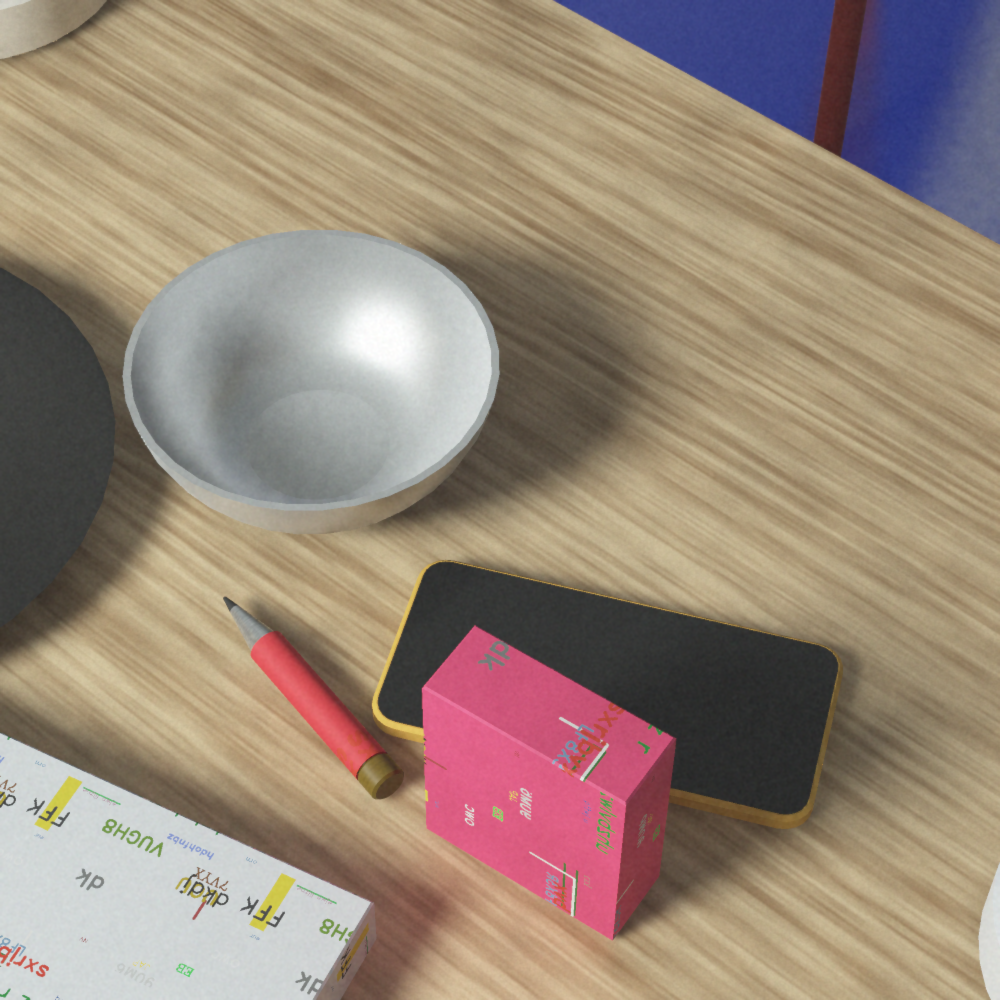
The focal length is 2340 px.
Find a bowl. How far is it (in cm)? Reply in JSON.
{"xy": [311, 379], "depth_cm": 93.9}
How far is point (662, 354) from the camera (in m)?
0.956
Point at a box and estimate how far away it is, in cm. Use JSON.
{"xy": [545, 780], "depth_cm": 74.0}
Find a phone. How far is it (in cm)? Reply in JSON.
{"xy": [650, 667], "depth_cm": 85.0}
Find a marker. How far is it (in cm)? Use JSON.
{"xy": [319, 706], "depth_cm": 83.1}
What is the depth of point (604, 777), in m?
0.726
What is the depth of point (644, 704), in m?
0.840
